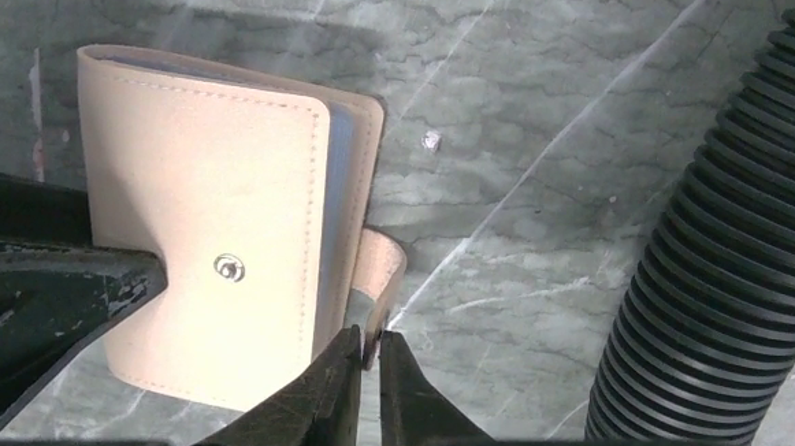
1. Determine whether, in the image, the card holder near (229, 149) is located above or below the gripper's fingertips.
above
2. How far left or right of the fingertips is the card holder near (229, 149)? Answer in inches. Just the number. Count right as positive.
-1.4
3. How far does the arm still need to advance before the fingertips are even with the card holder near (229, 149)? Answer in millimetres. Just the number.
35
